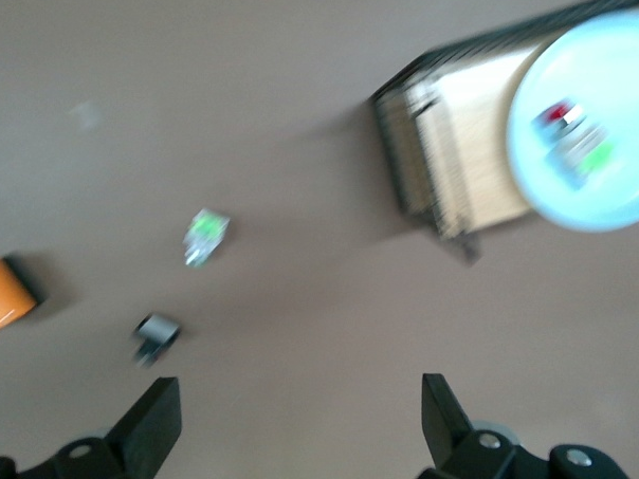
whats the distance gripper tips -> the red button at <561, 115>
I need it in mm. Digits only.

329

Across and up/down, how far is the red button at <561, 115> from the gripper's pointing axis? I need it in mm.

right 213 and up 145

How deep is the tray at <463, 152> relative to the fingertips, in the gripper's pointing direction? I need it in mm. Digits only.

225

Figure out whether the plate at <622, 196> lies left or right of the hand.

right

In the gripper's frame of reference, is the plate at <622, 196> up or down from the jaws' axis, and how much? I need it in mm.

up 74

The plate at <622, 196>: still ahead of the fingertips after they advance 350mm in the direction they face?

no

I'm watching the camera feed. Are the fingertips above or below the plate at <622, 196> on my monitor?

below

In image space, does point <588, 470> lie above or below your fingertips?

below

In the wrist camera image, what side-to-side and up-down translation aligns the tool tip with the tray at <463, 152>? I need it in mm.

right 134 and up 114

